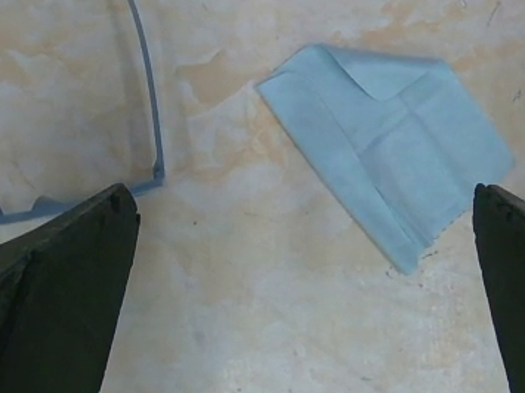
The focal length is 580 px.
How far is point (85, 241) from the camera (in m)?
0.115
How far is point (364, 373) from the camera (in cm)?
32.0
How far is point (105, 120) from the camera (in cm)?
31.9
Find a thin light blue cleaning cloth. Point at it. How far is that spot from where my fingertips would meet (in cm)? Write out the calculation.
Where the fingertips would meet: pixel (305, 201), depth ~ 14.9 cm
Thin light blue cleaning cloth: pixel (391, 132), depth ~ 34.5 cm
Forward = object depth - fingertip depth = 34.5 - 14.9 = 19.6 cm
Right of the fingertips ~ 5.2 cm
Down from the fingertips ~ -1.6 cm
Total distance = sqrt(forward**2 + right**2 + down**2) = sqrt(19.6**2 + 5.2**2 + (-1.6)**2) = 20.3 cm
